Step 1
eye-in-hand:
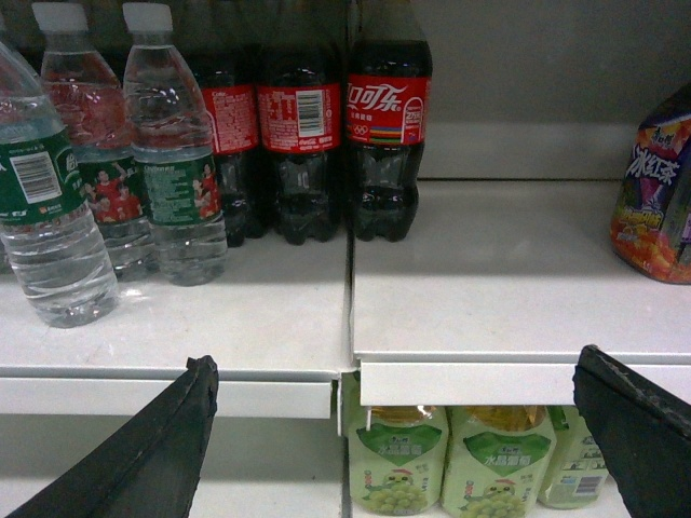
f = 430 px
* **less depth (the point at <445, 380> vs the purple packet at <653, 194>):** the point at <445, 380>
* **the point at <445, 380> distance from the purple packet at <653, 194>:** 24.4 cm
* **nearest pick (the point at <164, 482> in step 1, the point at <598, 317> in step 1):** the point at <164, 482> in step 1
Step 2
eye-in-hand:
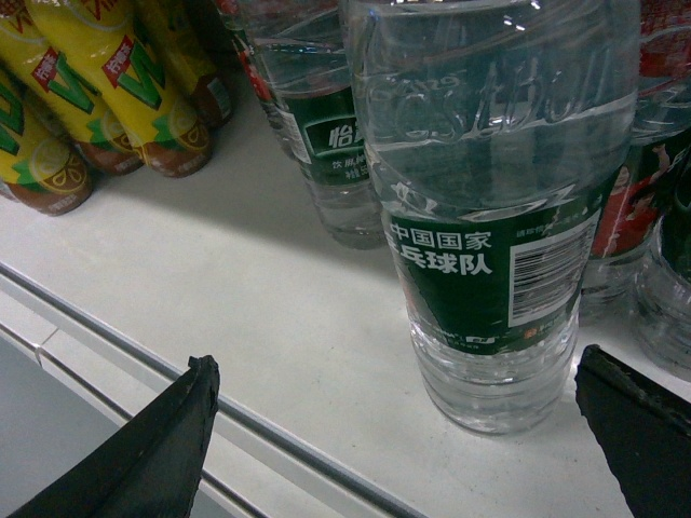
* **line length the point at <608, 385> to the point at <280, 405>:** 17.5 cm
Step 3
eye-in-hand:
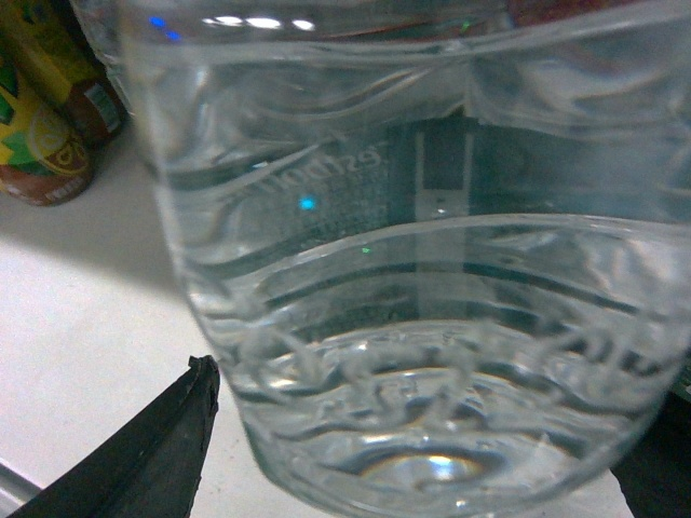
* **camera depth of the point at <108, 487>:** 6.2 cm
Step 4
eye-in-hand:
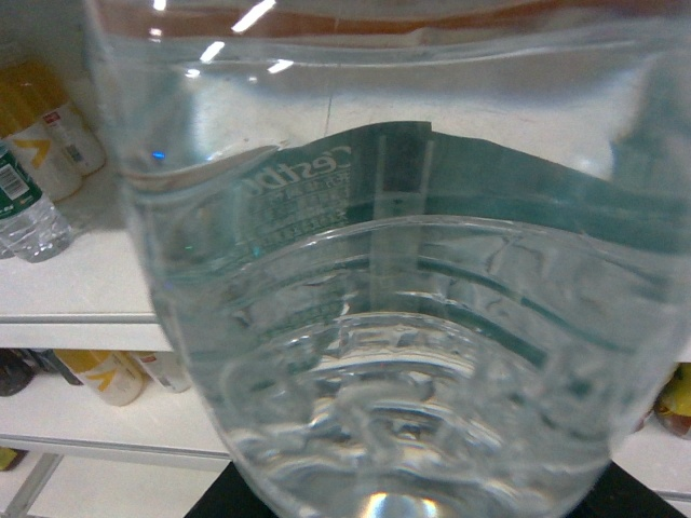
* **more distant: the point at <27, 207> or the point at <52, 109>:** the point at <52, 109>
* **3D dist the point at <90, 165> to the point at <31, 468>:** 70.3 cm
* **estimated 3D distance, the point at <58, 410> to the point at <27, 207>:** 41.3 cm
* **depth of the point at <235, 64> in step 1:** 37.8 cm
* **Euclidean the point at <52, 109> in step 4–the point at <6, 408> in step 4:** 51.9 cm
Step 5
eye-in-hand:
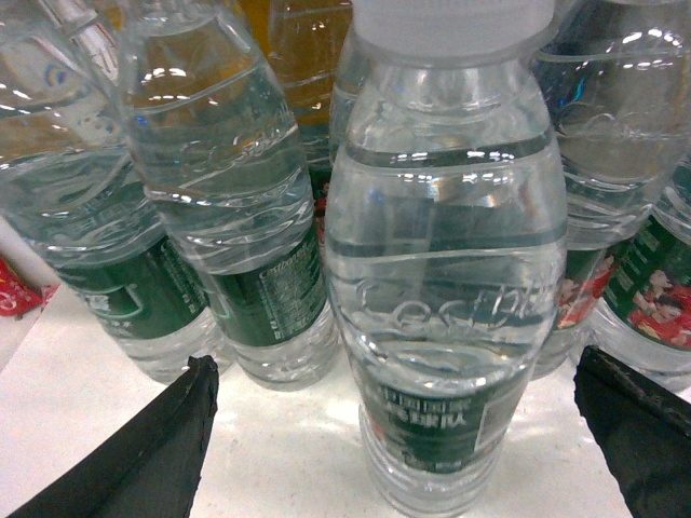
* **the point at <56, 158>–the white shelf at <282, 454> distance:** 17.4 cm
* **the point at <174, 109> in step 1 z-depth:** 32.1 cm
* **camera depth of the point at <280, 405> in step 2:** 22.9 cm
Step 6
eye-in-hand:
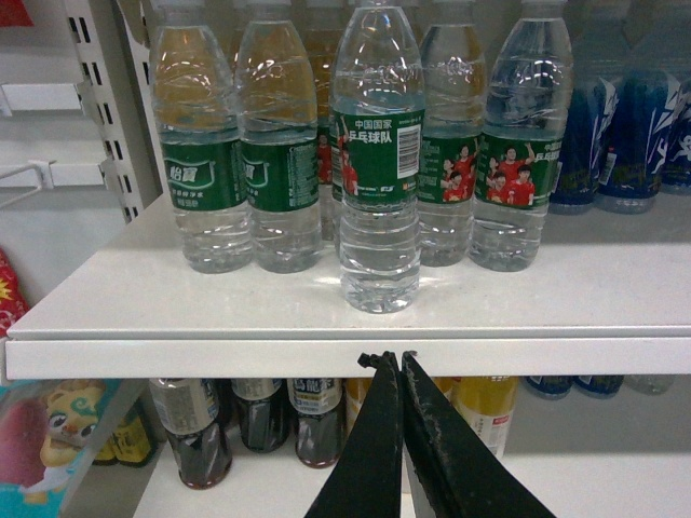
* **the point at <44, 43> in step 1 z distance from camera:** 30.7 cm
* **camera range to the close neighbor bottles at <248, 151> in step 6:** 33.2 cm
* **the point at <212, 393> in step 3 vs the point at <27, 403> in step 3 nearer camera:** the point at <212, 393> in step 3
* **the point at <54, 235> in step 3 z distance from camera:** 29.8 cm
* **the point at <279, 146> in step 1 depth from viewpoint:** 39.6 cm
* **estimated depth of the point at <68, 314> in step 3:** 25.3 cm
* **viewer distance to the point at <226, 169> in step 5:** 14.4 cm
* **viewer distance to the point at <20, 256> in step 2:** 37.9 cm
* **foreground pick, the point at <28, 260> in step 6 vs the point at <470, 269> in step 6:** the point at <470, 269> in step 6
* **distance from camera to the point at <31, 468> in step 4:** 91.5 cm
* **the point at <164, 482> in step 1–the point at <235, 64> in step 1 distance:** 38.0 cm
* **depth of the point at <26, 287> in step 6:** 68.4 cm
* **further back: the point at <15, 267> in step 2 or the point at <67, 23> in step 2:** the point at <15, 267> in step 2
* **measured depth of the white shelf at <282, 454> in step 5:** 23.1 cm
